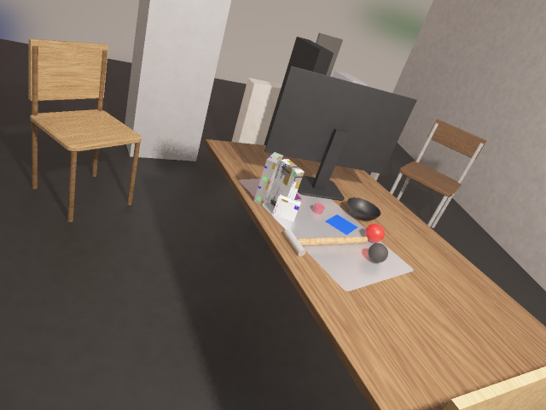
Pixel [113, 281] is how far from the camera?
1.92 m
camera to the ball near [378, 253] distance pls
1.33 m
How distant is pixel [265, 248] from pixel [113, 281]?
0.94 m
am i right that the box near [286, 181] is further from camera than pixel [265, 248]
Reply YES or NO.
NO
